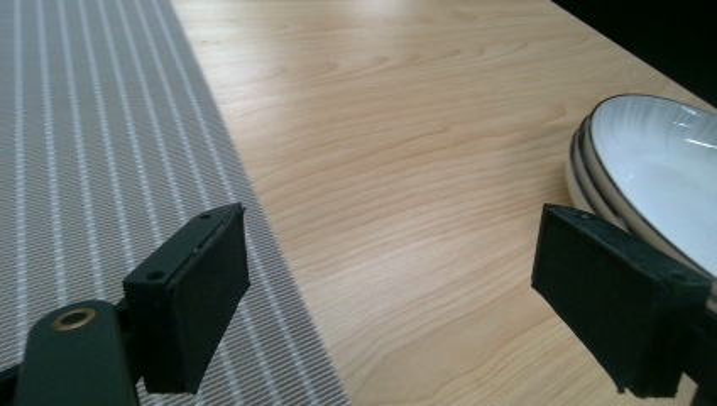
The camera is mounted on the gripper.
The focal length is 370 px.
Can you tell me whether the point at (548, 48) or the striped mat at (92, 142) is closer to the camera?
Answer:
the striped mat at (92, 142)
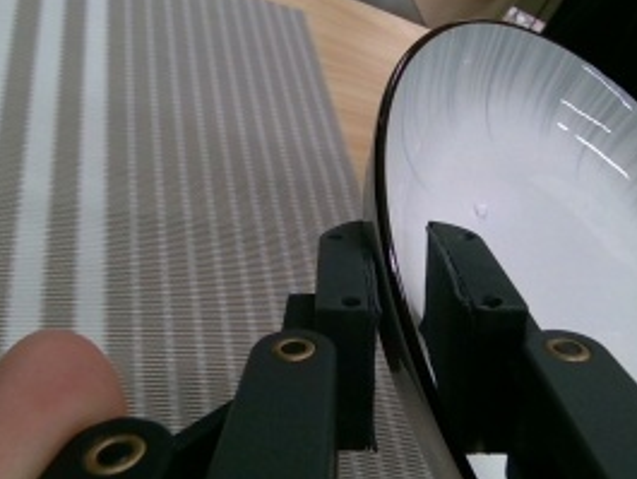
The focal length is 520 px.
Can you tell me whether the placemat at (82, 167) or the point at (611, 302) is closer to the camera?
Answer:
the point at (611, 302)
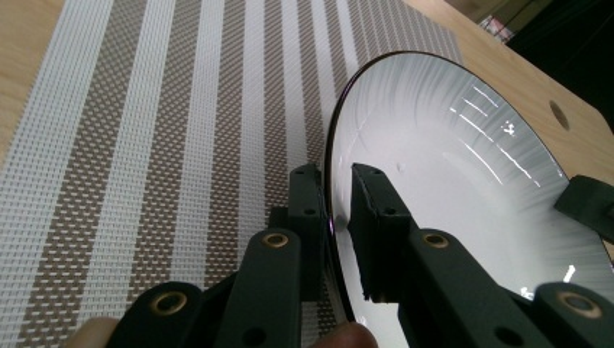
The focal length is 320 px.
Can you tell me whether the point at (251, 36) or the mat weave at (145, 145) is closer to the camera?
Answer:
the mat weave at (145, 145)
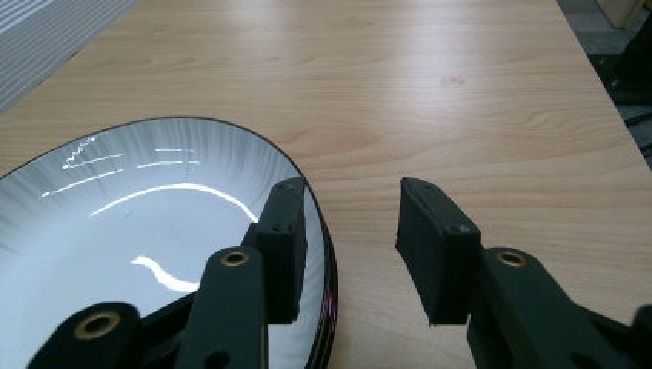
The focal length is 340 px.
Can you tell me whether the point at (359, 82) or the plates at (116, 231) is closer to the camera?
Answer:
the plates at (116, 231)
